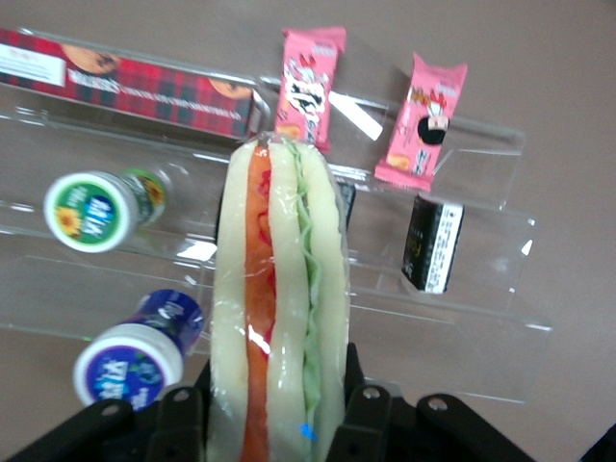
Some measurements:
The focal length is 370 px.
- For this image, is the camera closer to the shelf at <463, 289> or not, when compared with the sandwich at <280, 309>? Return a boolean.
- False
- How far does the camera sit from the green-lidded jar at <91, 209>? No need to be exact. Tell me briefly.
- The z-distance from the camera to the green-lidded jar at <91, 209> is 246 millimeters.
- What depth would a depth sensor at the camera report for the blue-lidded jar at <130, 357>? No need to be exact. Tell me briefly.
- The blue-lidded jar at <130, 357> is at a depth of 204 millimeters.
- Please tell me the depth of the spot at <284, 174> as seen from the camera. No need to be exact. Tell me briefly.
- Seen from the camera, the spot at <284, 174> lies at a depth of 167 millimeters.
